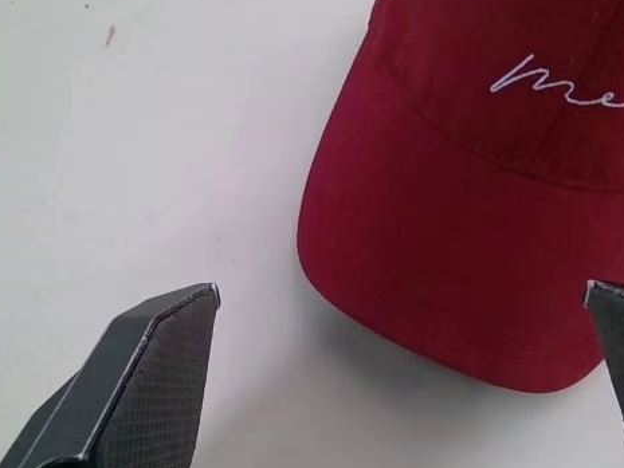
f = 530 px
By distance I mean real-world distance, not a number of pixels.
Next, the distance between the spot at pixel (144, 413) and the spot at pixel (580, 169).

133 mm

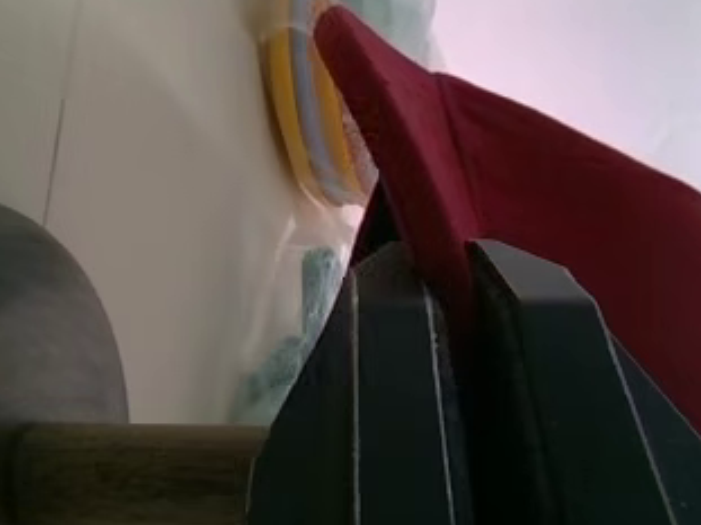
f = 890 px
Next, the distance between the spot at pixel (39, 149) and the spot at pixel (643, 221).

172 mm

